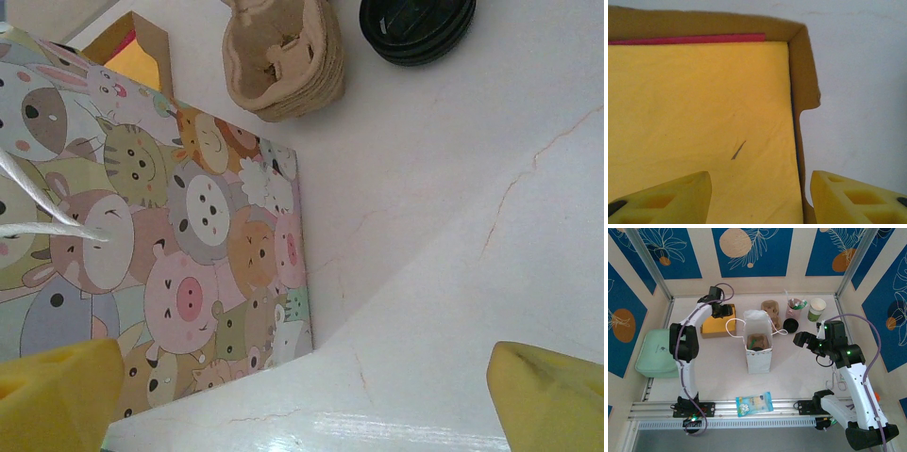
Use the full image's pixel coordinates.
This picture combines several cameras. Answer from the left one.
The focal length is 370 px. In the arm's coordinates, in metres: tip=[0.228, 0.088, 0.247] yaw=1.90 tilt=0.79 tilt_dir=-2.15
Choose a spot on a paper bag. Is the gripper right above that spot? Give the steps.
Paper bag: at (189, 235)
Spot straight below the gripper: (460, 301)
Error right in the image ≈ -0.125 m
Error up in the image ≈ 0.044 m
Image right, in the arm's axes = (cos(yaw), sin(yaw)) = (cos(1.90), sin(1.90)) = (-0.323, 0.946)
Image up, in the arm's axes = (-sin(yaw), cos(yaw)) = (-0.946, -0.323)
Move = error right * image right + error up * image up = -0.125 * (-0.323, 0.946) + 0.044 * (-0.946, -0.323) = (-0.001, -0.132) m
Goal = tip + move = (0.228, 0.088) + (-0.001, -0.132) = (0.227, -0.044) m
Length of the move = sqrt((-0.001)^2 + (-0.132)^2) = 0.132 m
Lined up (within 0.02 m)? 0.132 >= 0.02, so no
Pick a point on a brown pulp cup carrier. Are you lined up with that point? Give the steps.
Brown pulp cup carrier: at (283, 57)
Spot straight below the gripper: (460, 301)
Error right in the image ≈ -0.145 m
Error up in the image ≈ 0.232 m
Image right, in the arm's axes = (cos(yaw), sin(yaw)) = (cos(1.90), sin(1.90)) = (-0.323, 0.946)
Image up, in the arm's axes = (-sin(yaw), cos(yaw)) = (-0.946, -0.323)
Move = error right * image right + error up * image up = -0.145 * (-0.323, 0.946) + 0.232 * (-0.946, -0.323) = (-0.173, -0.212) m
Goal = tip + move = (0.228, 0.088) + (-0.173, -0.212) = (0.055, -0.124) m
Length of the move = sqrt((-0.173)^2 + (-0.212)^2) = 0.274 m
Lined up (within 0.02 m)? 0.274 >= 0.02, so no
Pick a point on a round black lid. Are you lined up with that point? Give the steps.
Round black lid: at (416, 28)
Spot straight below the gripper: (460, 301)
Error right in the image ≈ -0.019 m
Error up in the image ≈ 0.228 m
Image right, in the arm's axes = (cos(yaw), sin(yaw)) = (cos(1.90), sin(1.90)) = (-0.323, 0.946)
Image up, in the arm's axes = (-sin(yaw), cos(yaw)) = (-0.946, -0.323)
Move = error right * image right + error up * image up = -0.019 * (-0.323, 0.946) + 0.228 * (-0.946, -0.323) = (-0.210, -0.092) m
Goal = tip + move = (0.228, 0.088) + (-0.210, -0.092) = (0.018, -0.004) m
Length of the move = sqrt((-0.210)^2 + (-0.092)^2) = 0.229 m
Lined up (within 0.02 m)? 0.229 >= 0.02, so no
